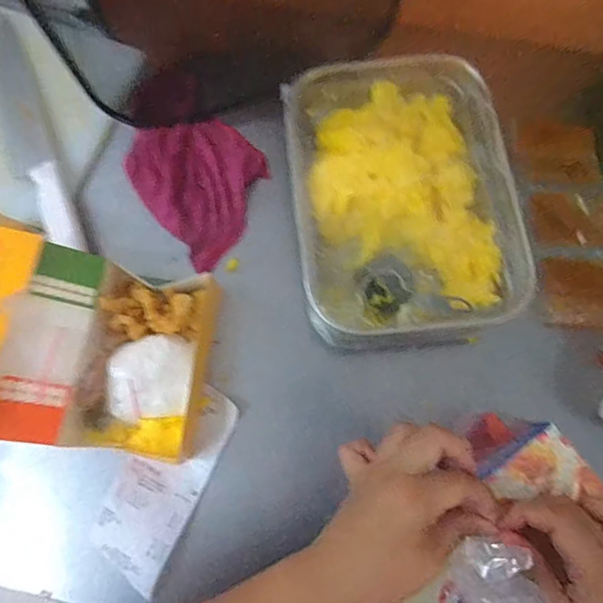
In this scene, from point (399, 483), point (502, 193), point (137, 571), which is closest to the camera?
point (399, 483)

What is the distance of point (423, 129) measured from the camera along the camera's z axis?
47.0 centimetres

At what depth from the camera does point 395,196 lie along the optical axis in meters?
0.439

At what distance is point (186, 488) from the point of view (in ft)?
1.383

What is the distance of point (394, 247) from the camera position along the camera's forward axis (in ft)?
1.558

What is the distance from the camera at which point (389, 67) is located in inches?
18.69

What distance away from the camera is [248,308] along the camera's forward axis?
0.466m

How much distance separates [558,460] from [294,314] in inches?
10.10

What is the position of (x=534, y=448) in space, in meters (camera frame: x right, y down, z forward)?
(0.165, 0.104, 0.327)

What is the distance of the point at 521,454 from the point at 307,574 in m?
0.170

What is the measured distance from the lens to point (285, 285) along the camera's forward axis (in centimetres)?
47.7

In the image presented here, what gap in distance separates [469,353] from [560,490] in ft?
0.691

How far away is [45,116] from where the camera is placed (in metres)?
0.488

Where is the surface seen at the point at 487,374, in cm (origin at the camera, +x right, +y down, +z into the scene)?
(20.8, 8.2, 51.2)

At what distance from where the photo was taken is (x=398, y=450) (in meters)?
0.310

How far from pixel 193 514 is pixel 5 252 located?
28.8 centimetres

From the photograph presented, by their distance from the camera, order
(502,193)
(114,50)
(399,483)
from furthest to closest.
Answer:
(114,50) > (502,193) > (399,483)

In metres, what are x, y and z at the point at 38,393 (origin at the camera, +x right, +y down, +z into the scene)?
(-0.228, 0.079, 0.372)

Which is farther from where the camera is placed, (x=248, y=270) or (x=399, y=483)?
(x=248, y=270)

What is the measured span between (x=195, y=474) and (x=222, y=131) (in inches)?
14.59

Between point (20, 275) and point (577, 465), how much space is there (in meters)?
0.458

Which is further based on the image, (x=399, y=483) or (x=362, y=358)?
(x=362, y=358)
